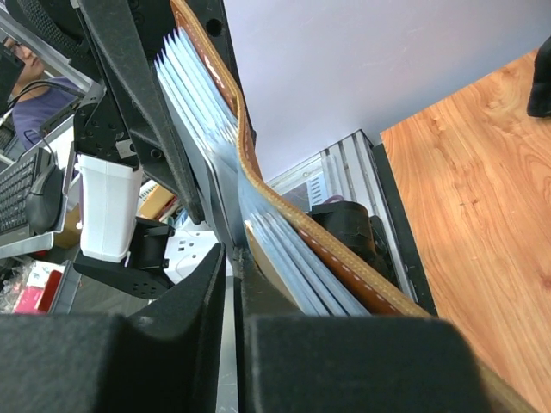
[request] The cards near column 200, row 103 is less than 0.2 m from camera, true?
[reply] yep
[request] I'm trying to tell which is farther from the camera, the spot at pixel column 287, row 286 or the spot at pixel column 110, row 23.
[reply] the spot at pixel column 110, row 23
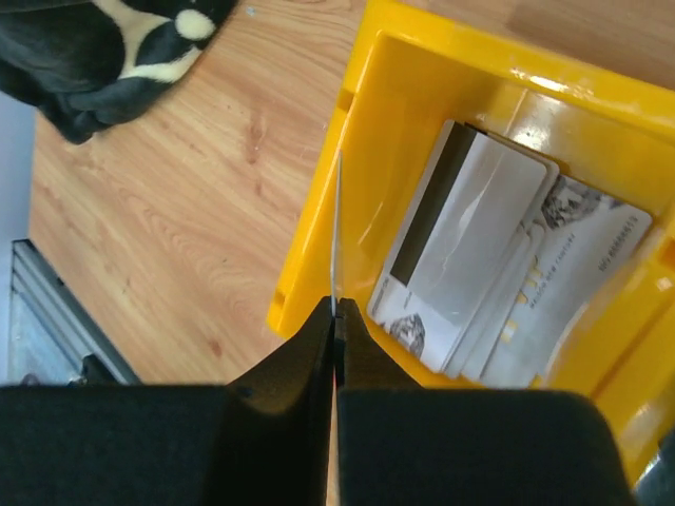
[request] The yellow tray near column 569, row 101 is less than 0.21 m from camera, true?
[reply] yep
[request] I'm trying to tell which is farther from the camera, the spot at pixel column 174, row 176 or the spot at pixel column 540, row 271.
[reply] the spot at pixel column 174, row 176
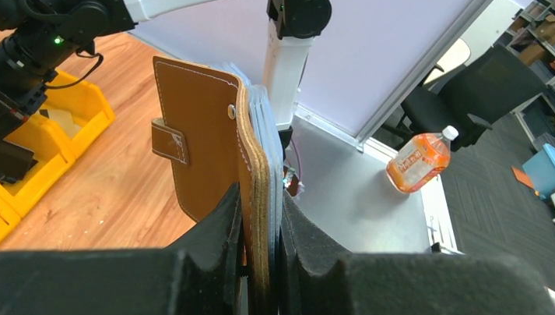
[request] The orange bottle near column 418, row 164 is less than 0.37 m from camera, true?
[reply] nope
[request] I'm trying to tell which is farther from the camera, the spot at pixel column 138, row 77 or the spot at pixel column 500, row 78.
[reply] the spot at pixel column 500, row 78
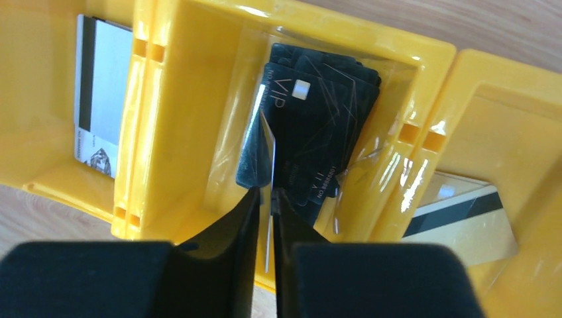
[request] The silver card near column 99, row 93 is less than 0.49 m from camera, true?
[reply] yep
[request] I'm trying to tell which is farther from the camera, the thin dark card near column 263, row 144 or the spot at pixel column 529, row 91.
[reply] the thin dark card near column 263, row 144
